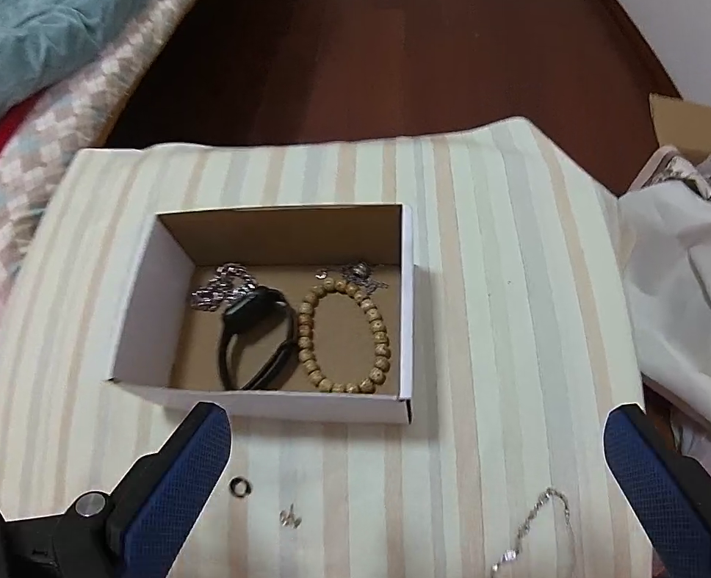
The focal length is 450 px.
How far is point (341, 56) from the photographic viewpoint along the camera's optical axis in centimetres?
117.2

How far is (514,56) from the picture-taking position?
1113mm

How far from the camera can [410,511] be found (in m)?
0.252

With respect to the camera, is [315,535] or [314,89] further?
[314,89]

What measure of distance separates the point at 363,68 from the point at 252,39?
44.3 cm

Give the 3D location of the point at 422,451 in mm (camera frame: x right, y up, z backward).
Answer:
(40, -102, -268)

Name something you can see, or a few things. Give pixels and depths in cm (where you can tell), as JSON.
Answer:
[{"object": "box", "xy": [156, 294], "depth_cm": 29.3}, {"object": "ring", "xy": [240, 486]}, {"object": "thin silver bracelet", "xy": [534, 558]}]

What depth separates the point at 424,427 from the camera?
27.5 centimetres

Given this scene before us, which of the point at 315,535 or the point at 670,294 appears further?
the point at 670,294

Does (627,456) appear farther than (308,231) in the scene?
No

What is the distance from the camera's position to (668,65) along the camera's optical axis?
3.011 feet

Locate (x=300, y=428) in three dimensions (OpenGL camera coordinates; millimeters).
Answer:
(-38, -90, -285)

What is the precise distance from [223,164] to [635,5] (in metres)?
1.406

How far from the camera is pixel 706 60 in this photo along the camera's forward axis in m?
0.727

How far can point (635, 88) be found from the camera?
1026 millimetres

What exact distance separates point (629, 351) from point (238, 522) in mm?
291

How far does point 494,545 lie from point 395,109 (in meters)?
1.001

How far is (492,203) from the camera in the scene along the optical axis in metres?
0.346
